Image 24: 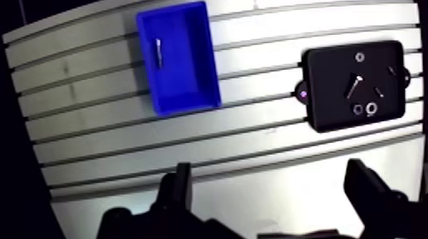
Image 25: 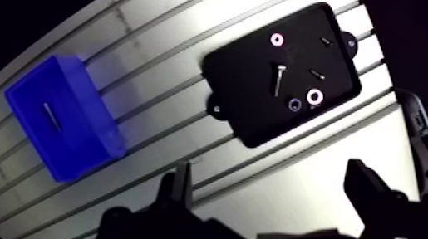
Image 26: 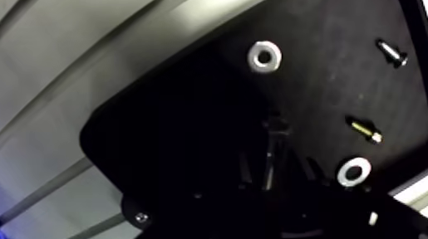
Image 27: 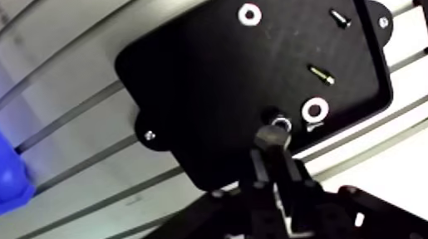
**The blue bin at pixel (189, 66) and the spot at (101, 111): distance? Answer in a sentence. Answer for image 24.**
The vector from the blue bin at pixel (189, 66) to the spot at (101, 111) has a length of 17.7 centimeters.

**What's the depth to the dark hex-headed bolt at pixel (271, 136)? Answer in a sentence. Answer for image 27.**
The z-distance from the camera to the dark hex-headed bolt at pixel (271, 136) is 17.4 centimeters.

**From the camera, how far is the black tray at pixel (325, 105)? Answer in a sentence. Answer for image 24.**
The depth at the black tray at pixel (325, 105) is 55.0 centimeters.

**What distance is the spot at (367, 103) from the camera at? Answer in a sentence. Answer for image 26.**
The depth at the spot at (367, 103) is 17.4 centimeters.

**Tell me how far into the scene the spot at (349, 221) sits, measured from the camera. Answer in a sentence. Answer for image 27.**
The spot at (349, 221) sits 10.0 centimeters from the camera.

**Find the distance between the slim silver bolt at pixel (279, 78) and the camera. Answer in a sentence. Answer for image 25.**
Judging by eye, the slim silver bolt at pixel (279, 78) is 43.7 centimeters from the camera.

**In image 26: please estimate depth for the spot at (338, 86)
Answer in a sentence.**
The depth of the spot at (338, 86) is 16.9 centimeters.

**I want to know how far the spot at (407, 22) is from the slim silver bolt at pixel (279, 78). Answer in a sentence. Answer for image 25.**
The straight-line distance between the spot at (407, 22) and the slim silver bolt at pixel (279, 78) is 132.4 centimeters.

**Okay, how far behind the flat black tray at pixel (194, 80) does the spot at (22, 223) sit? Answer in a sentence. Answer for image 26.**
The additional distance from the camera to the spot at (22, 223), beyond the flat black tray at pixel (194, 80), is 5.6 centimeters.

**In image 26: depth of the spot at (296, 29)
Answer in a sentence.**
The distance between the camera and the spot at (296, 29) comes out to 15.5 centimeters.

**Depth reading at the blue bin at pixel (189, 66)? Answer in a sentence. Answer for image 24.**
The distance from the camera to the blue bin at pixel (189, 66) is 52.8 centimeters.

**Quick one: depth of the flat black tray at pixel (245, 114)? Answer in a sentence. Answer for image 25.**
Measured from the camera, the flat black tray at pixel (245, 114) is 46.1 centimeters away.

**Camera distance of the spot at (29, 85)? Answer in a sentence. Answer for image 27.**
The distance from the camera to the spot at (29, 85) is 25.8 centimeters.

